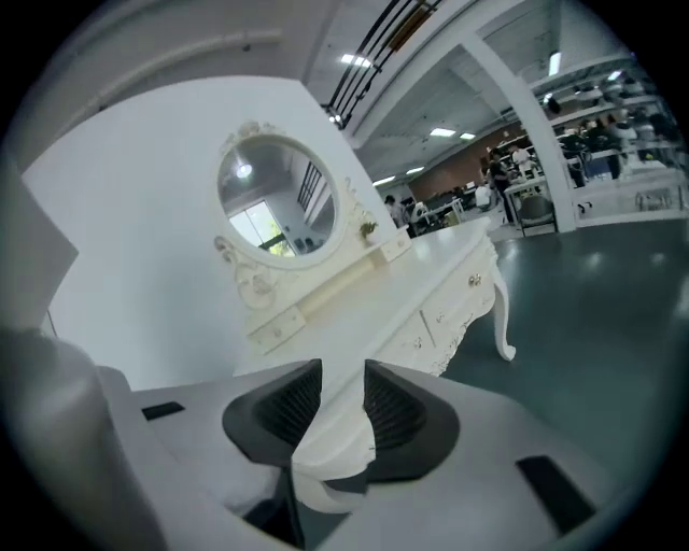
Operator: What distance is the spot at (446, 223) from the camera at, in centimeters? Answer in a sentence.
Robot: The spot at (446, 223) sits 443.5 cm from the camera.
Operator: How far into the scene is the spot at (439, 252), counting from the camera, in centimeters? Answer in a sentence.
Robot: From the lens, the spot at (439, 252) is about 44.3 cm away.
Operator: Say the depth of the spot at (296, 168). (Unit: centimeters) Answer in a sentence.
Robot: The estimated depth of the spot at (296, 168) from the camera is 63.3 cm.
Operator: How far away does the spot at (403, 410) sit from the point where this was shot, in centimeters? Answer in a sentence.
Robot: The spot at (403, 410) sits 6.2 cm from the camera.
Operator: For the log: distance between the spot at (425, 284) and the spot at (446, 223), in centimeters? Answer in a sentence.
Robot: The real-world distance between the spot at (425, 284) and the spot at (446, 223) is approximately 534.7 cm.
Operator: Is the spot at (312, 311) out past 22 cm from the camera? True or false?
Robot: true
